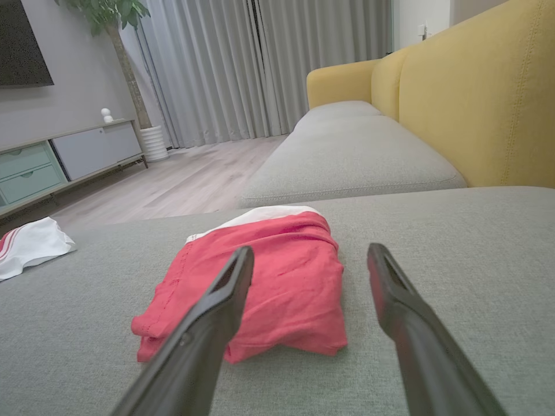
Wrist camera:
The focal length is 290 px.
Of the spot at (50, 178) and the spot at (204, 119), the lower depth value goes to the spot at (50, 178).
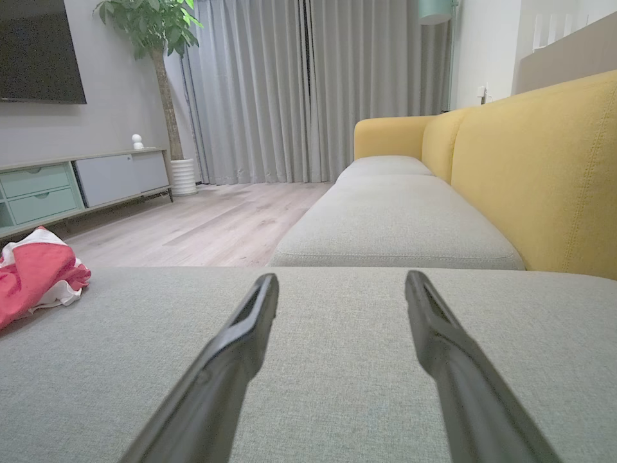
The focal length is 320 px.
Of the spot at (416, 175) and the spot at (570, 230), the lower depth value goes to the spot at (570, 230).
